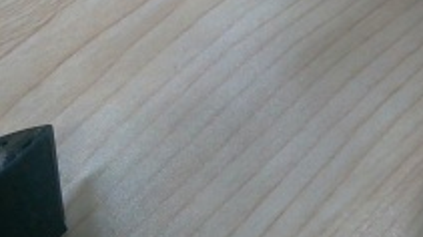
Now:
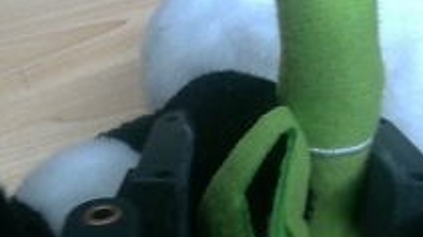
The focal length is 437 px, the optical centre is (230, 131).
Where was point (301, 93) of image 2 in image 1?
out of view
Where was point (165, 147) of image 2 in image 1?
on the gripper
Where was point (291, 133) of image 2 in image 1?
out of view
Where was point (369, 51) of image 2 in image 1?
out of view
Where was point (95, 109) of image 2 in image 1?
out of view
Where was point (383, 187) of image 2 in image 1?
on the gripper
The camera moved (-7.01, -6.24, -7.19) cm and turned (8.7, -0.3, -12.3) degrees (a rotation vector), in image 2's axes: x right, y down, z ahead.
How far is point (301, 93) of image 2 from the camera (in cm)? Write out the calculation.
Match in image 1: out of view, so can't triangulate
Depth by eye ≈ 8.3 cm
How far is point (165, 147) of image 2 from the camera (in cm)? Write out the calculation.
Match in image 1: it moves with the camera, so can't triangulate
Depth by eye ≈ 9.0 cm
